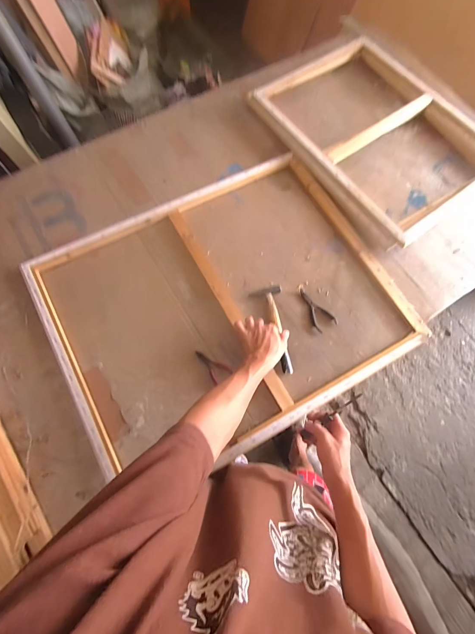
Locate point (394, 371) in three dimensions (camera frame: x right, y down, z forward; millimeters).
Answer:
(800, 279, 1464)

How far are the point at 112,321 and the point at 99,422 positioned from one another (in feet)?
0.717

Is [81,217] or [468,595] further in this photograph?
[468,595]

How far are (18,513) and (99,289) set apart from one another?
44.5 cm

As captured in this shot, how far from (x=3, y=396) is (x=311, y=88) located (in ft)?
3.915

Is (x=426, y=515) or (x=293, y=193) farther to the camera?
(x=426, y=515)

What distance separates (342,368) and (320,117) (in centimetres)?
77.5

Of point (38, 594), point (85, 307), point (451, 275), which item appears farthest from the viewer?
point (451, 275)

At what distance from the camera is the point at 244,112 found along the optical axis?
872 mm

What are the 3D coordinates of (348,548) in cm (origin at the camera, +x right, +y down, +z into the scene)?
(15.5, 32.4, 40.2)

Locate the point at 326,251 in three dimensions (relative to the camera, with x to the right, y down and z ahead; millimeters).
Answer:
(231, -168, 747)

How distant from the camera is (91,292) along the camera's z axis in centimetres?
66.7

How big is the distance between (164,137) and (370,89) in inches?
27.33

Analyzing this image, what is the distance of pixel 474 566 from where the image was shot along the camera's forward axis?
120.3cm

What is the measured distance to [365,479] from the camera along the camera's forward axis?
51.68 inches

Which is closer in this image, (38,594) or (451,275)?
(38,594)

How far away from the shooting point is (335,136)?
88.2 cm

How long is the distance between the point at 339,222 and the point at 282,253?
173 mm

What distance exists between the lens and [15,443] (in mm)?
582

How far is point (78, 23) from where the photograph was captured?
1.188 meters

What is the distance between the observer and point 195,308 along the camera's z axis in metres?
0.683

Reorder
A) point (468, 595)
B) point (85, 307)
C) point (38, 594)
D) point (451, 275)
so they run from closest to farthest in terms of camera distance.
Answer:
point (38, 594)
point (85, 307)
point (451, 275)
point (468, 595)

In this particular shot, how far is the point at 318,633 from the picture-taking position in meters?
0.235
